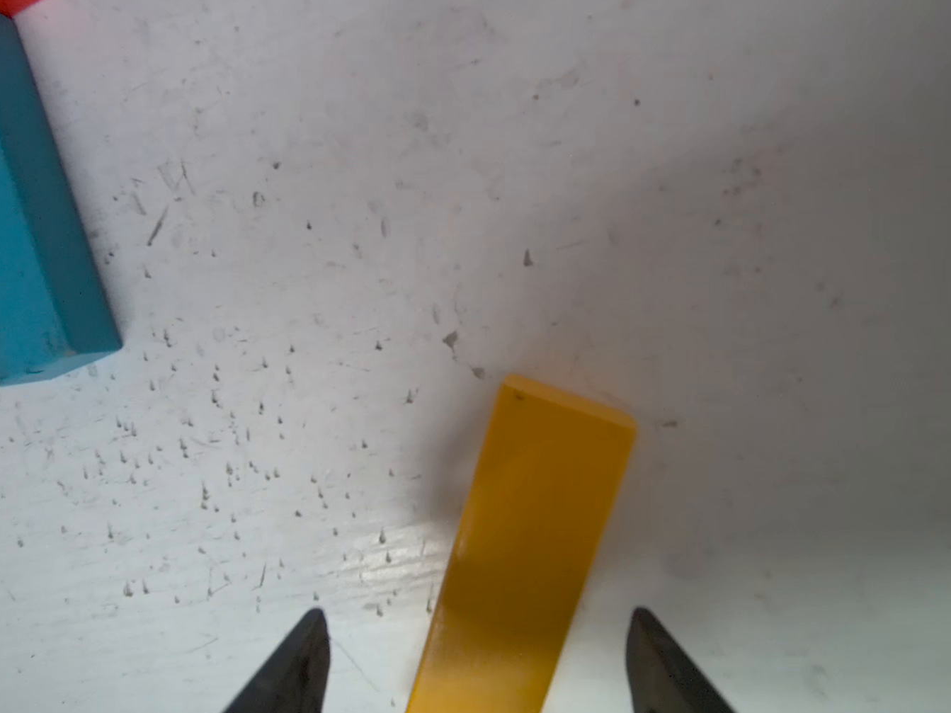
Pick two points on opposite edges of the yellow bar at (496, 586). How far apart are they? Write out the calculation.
Physical span ≈ 2.8 cm
Endpoints: (447, 570), (573, 611)
Span in the image = √((573 - 447)² + (611 - 570)²) = 133 px
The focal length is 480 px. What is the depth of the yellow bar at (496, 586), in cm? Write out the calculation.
Distance = focal length × physical span / span in the image = 480 × 2.8 / 133 = 10.1 cm
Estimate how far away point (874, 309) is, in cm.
9.6
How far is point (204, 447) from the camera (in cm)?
13.3
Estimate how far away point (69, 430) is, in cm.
14.2
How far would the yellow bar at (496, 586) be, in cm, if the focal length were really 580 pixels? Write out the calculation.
Distance = focal length × physical span / span in the image = 580 × 2.8 / 133 = 12.2 cm
